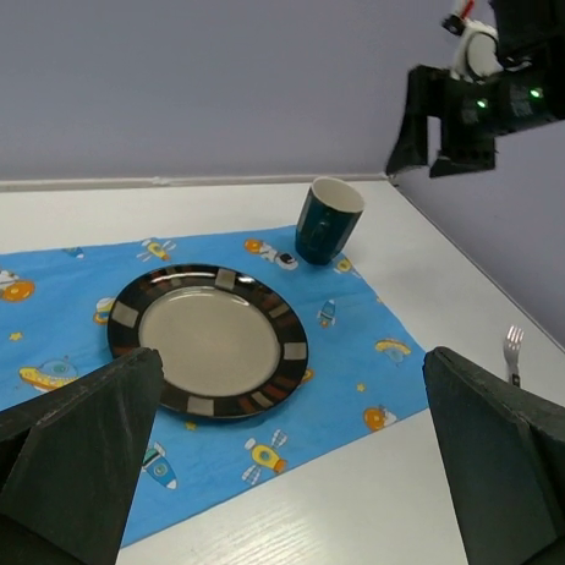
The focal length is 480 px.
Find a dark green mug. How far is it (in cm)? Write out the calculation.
Position in the image: (334, 204)
Edge pixels: (309, 262), (344, 181)
Size in the image = sqrt((344 - 309)^2 + (262 - 181)^2) = 88 px
Actual size: about 12.9 cm
Distance from the camera = focal length * actual size / size in the image = 480 * 12.9 / 88 = 70.4 cm
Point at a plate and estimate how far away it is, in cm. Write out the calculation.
Position in the image: (228, 336)
Edge pixels: (107, 324), (308, 357)
Size in the image = sqrt((308 - 107)^2 + (357 - 324)^2) = 204 px
Actual size: about 22.1 cm
Distance from the camera = focal length * actual size / size in the image = 480 * 22.1 / 204 = 52.0 cm
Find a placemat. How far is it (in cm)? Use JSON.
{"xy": [10, 324], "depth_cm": 47.8}
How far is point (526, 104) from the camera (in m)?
0.417
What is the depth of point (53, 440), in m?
0.088
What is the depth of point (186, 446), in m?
0.451
